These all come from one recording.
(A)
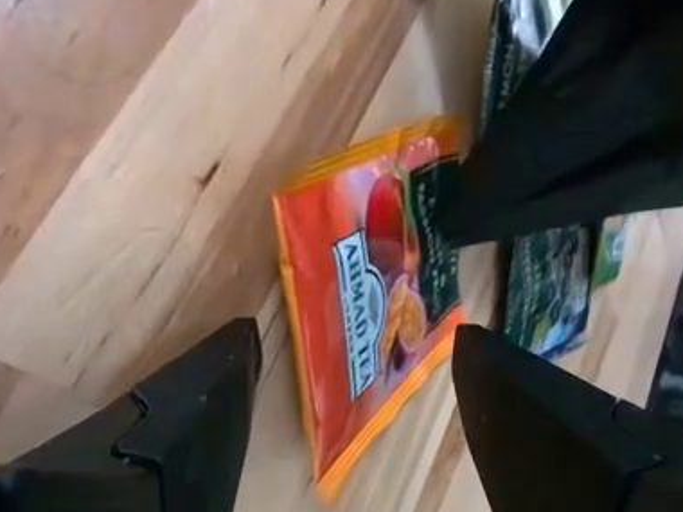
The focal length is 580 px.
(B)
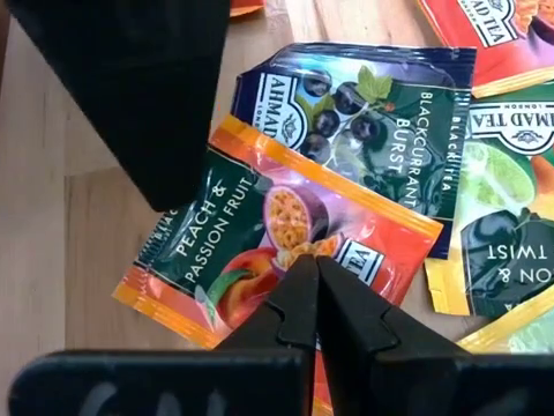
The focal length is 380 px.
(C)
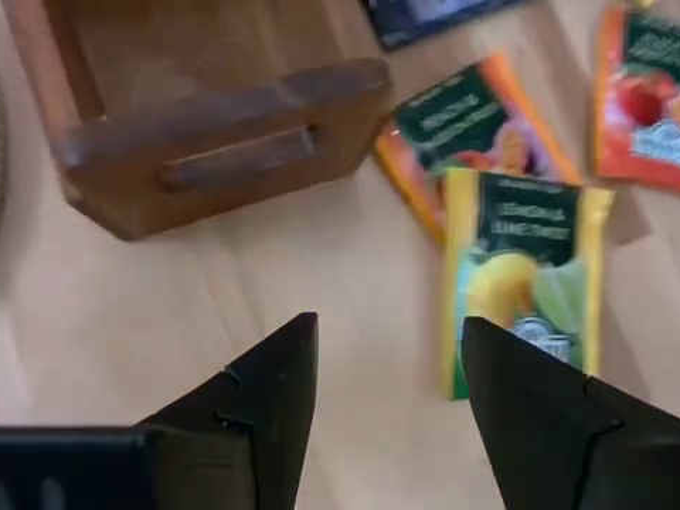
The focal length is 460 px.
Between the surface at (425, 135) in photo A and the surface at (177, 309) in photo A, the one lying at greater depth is the surface at (425, 135) in photo A.
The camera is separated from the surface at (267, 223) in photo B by 11 cm.
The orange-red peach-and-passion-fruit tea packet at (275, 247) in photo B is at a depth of 11 cm.
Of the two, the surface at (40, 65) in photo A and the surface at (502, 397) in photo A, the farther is the surface at (502, 397) in photo A.
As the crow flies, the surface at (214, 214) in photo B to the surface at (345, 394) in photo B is 6 cm.
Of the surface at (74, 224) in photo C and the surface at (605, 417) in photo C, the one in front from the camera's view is the surface at (605, 417) in photo C.
